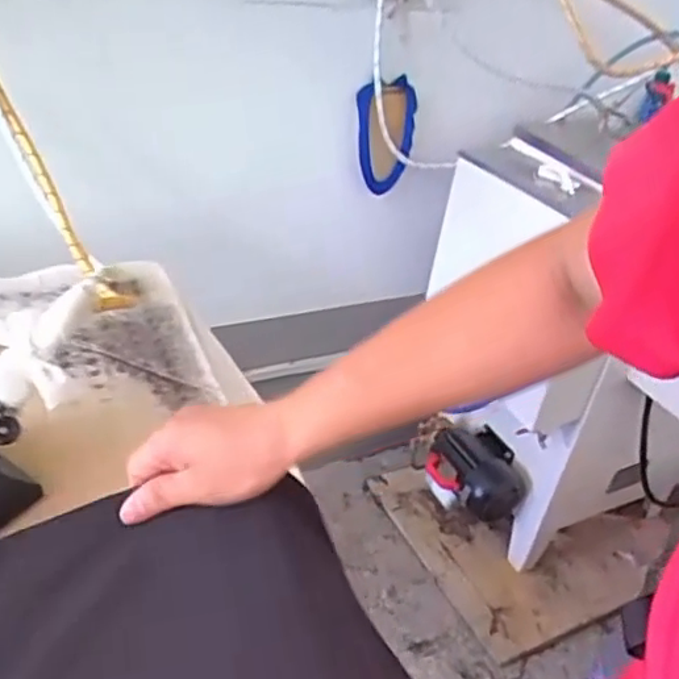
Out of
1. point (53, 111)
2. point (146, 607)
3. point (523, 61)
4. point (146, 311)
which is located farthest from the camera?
point (523, 61)

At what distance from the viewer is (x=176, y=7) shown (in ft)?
3.496

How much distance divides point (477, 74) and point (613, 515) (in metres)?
1.069

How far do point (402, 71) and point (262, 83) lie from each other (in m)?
0.253

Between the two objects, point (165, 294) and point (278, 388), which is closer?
point (165, 294)

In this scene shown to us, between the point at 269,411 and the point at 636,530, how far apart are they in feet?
5.123

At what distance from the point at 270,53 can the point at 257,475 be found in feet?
2.959

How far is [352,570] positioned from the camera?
62.64 inches

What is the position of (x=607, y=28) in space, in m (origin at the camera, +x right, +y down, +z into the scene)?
(0.463, -0.538, 1.294)

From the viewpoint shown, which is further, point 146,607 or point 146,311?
point 146,311

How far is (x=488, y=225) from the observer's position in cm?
158.9

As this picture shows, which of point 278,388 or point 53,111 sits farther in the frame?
point 278,388

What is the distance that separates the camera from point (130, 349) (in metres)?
0.809

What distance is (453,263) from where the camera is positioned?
1619 millimetres

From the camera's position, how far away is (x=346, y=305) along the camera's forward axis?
5.227 feet

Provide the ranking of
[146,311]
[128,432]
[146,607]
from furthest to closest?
[146,311] > [128,432] > [146,607]

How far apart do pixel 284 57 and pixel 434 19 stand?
259 mm

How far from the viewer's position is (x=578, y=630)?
150.5 centimetres

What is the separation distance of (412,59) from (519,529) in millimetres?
958

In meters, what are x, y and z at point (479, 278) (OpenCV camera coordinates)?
(0.095, -0.042, 0.505)

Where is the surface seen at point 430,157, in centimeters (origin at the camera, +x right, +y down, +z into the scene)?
(17.6, -34.9, 143.0)

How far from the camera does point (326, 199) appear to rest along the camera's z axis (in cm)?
147.6

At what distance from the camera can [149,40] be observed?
3.610 ft
